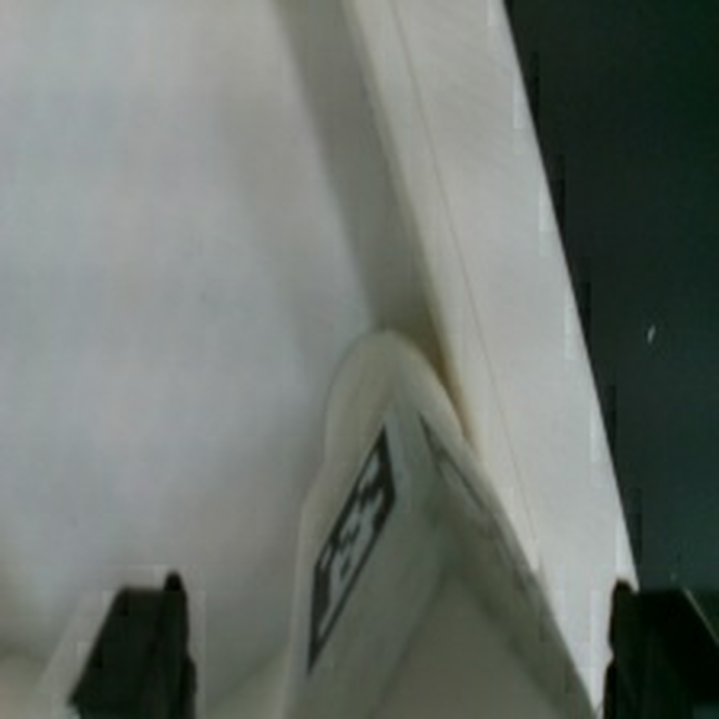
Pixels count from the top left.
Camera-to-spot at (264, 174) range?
~5.1 inches.
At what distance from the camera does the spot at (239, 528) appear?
~5.6 inches.
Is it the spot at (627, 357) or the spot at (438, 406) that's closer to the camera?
The spot at (438, 406).
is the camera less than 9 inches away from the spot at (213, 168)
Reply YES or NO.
YES.
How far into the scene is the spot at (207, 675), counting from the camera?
~5.8 inches.
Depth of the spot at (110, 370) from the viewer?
~5.3 inches.
